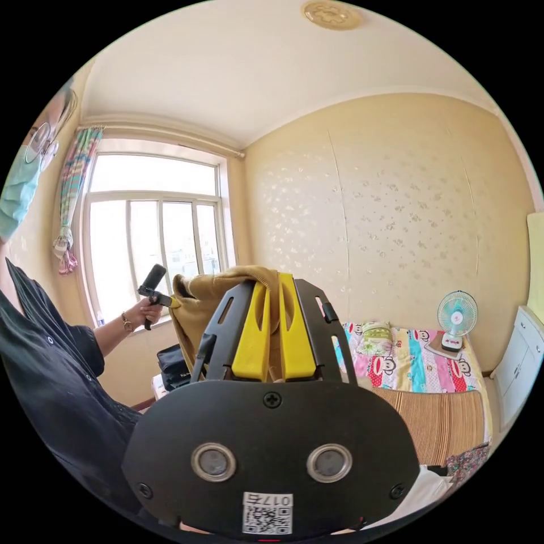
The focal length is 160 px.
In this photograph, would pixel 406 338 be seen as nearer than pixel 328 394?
No

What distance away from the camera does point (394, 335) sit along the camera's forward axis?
140.0 centimetres

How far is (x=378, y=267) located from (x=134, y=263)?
283.5 centimetres

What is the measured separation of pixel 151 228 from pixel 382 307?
3002 mm

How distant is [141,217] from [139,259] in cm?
52.8

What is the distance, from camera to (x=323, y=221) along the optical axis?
66.81 inches

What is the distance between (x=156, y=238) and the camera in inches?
66.56

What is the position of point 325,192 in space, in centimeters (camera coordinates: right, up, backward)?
(63.4, 99.6, -158.6)

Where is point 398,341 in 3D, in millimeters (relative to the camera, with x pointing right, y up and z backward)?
(1385, -675, -1295)

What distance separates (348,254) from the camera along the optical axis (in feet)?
5.43

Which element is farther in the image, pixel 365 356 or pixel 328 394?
pixel 365 356

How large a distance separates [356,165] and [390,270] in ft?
3.94

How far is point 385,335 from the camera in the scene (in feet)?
4.51

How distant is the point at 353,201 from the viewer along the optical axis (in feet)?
4.77

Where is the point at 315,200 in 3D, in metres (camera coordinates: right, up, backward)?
(0.536, 0.919, -1.674)

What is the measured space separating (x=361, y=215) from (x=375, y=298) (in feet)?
3.13

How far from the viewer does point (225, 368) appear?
6.0 centimetres

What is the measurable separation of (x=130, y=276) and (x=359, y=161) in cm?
292.4

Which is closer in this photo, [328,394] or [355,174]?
[328,394]

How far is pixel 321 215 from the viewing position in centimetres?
169.4

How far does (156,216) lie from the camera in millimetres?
1642
